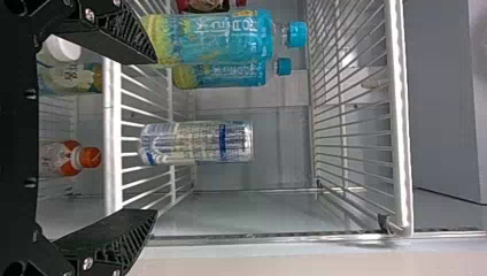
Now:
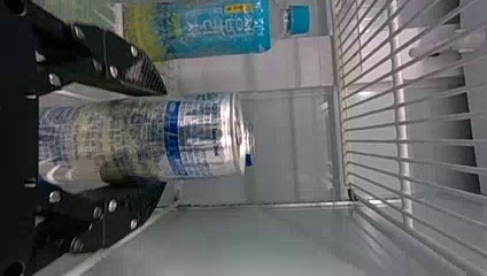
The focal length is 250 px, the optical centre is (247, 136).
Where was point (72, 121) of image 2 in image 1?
[171, 132]
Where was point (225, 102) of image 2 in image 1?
[247, 126]
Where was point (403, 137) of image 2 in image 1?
[344, 144]
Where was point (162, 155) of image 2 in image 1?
[217, 150]
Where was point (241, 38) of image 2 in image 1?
[248, 78]
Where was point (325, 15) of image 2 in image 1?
[304, 54]
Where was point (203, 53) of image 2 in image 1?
[222, 85]
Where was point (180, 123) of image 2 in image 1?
[226, 135]
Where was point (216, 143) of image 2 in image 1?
[243, 145]
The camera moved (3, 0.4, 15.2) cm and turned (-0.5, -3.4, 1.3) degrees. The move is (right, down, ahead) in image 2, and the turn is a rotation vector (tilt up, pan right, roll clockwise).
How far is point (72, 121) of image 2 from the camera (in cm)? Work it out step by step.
Match in image 1: (171, 132)
Lens distortion: small
Corrected for the turn = (171, 132) rotated by (0.5, 3.4, -1.3) degrees = (187, 131)
Disparity in x = 187 - 72 = 115 px
Pixels from centre = 187 - 247 = -60 px
Depth = (focal length * move right - pixels from centre * move ahead) / disparity = (250 * 3 - (-60) * 15.2) / 115 = (750 - (-912)) / 115 = 1662 / 115 = 14.5 cm
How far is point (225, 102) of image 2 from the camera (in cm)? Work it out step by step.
Match in image 1: (247, 126)
Lens distortion: small
Corrected for the turn = (247, 126) rotated by (0.5, 3.4, -1.3) degrees = (262, 124)
Disparity in x = 262 - 225 = 37 px
Pixels from centre = 262 - 247 = 15 px
Depth = (focal length * move right - pixels from centre * move ahead) / disparity = (250 * 3 - 15 * 15.2) / 37 = (750 - 228) / 37 = 522 / 37 = 14.1 cm
